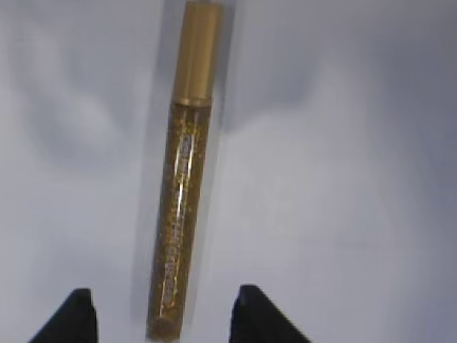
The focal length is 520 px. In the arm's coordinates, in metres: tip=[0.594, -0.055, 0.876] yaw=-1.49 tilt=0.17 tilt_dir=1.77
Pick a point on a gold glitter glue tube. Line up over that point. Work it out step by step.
Gold glitter glue tube: pixel (201, 26)
Going straight down, the gripper lands at: (187, 184)
Gap right in the picture ≈ 0.002 m
Gap up in the picture ≈ 0.051 m
Picture right, in the arm's axes = (cos(yaw), sin(yaw)) = (cos(-1.49), sin(-1.49)) = (0.081, -0.997)
Picture up, in the arm's axes = (-sin(yaw), cos(yaw)) = (0.997, 0.081)
Move = gap right × picture right + gap up × picture up = 0.002 × (0.081, -0.997) + 0.051 × (0.997, 0.081) = (0.051, 0.002) m
Target = tip + move = (0.594, -0.055) + (0.051, 0.002) = (0.645, -0.053) m
Distance to move = √(0.051² + 0.002²) = 0.051 m
Lined up to begin with (within 0.02 m)? 0.051 ≥ 0.02, so no
